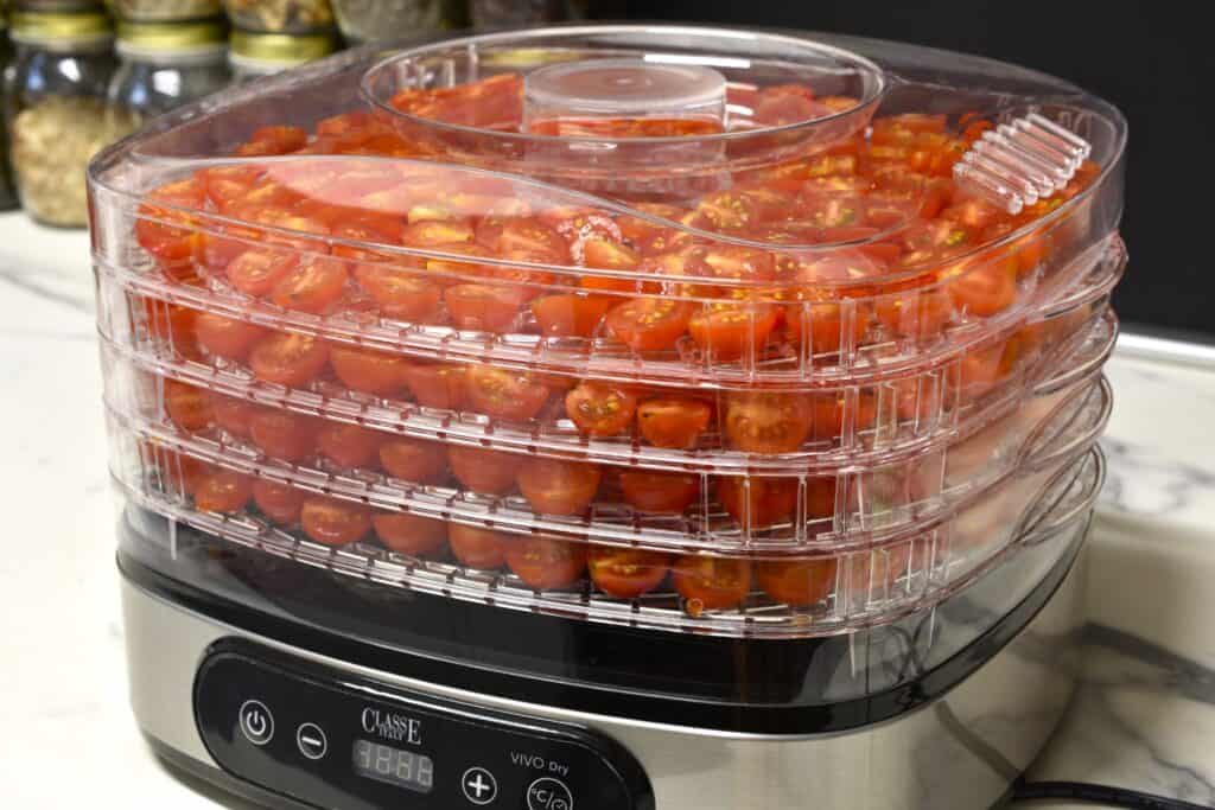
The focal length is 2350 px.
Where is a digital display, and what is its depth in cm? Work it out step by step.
Position in the image: (394, 765)
Opposite edges: (354, 753), (434, 778)
Span in the image = sqrt((434 - 354)**2 + (778 - 753)**2) = 84 px
Actual span ~ 3.3 cm
Depth = focal length * actual span / span in the image = 2350 * 3.3 / 84 = 92.3 cm
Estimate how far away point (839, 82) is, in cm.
104.7
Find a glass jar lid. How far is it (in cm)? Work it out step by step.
Position in the image: (59, 27)
Opposite edges: (12, 27), (112, 30)
Span in the image = sqrt((112 - 12)**2 + (30 - 27)**2) = 100 px
Actual span ~ 6.6 cm
Depth = focal length * actual span / span in the image = 2350 * 6.6 / 100 = 155.1 cm
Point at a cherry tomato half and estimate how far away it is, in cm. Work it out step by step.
Position in the image: (627, 569)
Opposite edges: (589, 567), (668, 571)
Span in the image = sqrt((668 - 589)**2 + (571 - 567)**2) = 79 px
Actual span ~ 3.0 cm
Depth = focal length * actual span / span in the image = 2350 * 3.0 / 79 = 89.2 cm
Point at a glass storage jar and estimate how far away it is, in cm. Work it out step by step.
Position in the image: (165, 68)
Opposite edges: (109, 100), (223, 34)
Span in the image = sqrt((223 - 109)**2 + (100 - 34)**2) = 132 px
Actual span ~ 8.5 cm
Depth = focal length * actual span / span in the image = 2350 * 8.5 / 132 = 151.3 cm
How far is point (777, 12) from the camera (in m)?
1.380
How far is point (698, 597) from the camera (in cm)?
86.8
